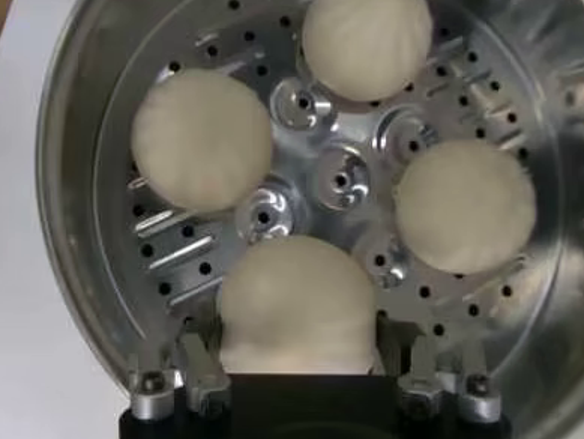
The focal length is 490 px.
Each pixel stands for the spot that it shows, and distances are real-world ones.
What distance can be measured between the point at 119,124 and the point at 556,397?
0.843ft

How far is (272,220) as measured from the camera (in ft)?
0.926

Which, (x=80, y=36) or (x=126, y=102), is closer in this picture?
(x=80, y=36)

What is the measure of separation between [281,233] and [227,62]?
10.7 centimetres

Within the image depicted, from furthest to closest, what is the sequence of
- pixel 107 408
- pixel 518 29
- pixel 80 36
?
pixel 107 408
pixel 518 29
pixel 80 36

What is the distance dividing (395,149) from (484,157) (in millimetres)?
54

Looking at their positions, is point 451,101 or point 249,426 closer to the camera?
point 249,426

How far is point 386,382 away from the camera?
165mm

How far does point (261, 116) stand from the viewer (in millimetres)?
257

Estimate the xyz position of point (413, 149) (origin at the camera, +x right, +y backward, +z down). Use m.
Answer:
(0.074, -0.301, -0.043)

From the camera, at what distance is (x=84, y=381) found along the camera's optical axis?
1.290ft

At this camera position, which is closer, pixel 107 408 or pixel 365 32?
pixel 365 32

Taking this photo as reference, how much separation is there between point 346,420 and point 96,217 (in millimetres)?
170

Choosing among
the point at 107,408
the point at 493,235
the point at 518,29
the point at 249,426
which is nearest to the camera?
the point at 249,426

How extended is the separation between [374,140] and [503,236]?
0.091 meters

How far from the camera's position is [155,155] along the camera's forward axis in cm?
24.1

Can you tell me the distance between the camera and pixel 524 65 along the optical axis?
12.03 inches

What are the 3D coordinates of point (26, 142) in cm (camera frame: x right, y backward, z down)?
(-23.1, -41.7, -6.7)

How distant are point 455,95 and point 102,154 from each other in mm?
213

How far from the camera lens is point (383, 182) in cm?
29.6

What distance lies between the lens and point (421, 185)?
0.271 m

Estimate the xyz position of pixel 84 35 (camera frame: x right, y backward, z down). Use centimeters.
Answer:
(-9.3, -21.5, -8.2)

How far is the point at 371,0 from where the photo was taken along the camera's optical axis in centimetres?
25.9
